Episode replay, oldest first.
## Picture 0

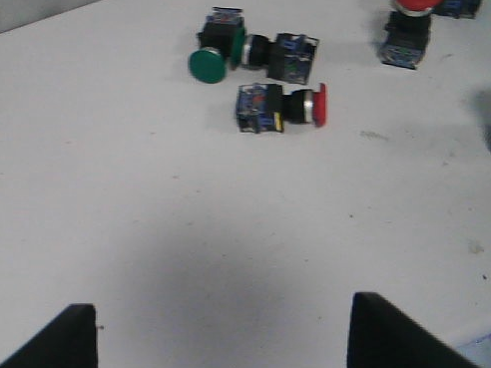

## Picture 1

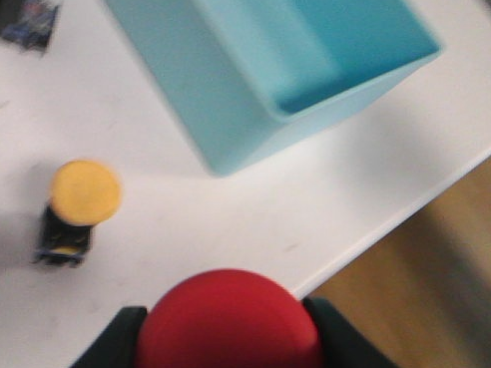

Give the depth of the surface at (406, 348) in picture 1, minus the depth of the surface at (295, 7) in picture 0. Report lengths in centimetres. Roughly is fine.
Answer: 76cm
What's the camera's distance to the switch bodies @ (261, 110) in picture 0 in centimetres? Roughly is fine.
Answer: about 39cm
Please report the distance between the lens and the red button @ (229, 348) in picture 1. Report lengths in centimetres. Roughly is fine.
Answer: about 8cm
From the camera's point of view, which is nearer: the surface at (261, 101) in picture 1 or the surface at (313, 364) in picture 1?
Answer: the surface at (313, 364) in picture 1
